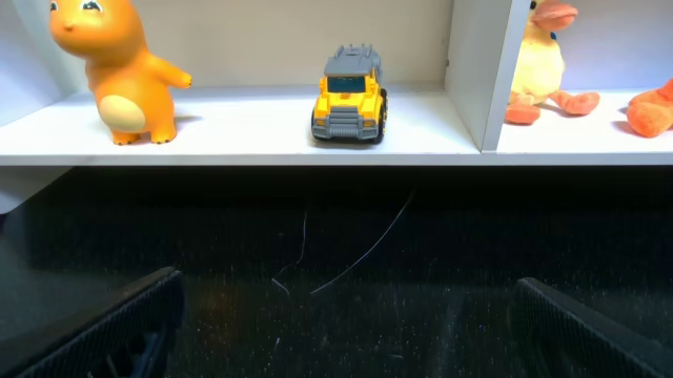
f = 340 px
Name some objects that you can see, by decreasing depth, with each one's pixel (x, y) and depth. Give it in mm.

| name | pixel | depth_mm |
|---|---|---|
| yellow duck plush | [539, 68] | 322 |
| orange dinosaur toy | [129, 85] | 298 |
| yellow toy truck | [351, 103] | 280 |
| orange dinosaur toy | [650, 113] | 275 |

